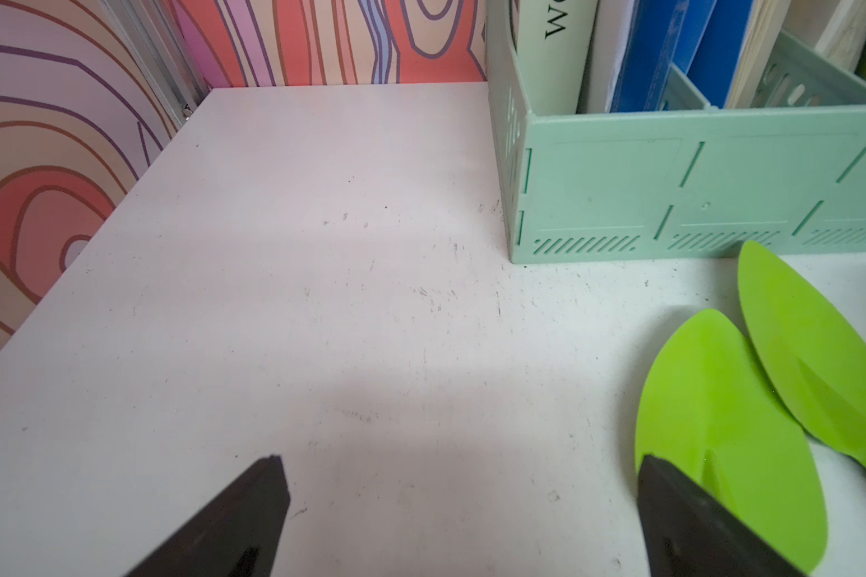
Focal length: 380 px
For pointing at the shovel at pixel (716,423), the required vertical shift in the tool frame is down.
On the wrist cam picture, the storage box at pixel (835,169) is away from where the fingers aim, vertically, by 5 cm up.
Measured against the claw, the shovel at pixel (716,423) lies right.
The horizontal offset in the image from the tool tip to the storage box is 18 cm to the right.
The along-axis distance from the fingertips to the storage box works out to 12 cm.
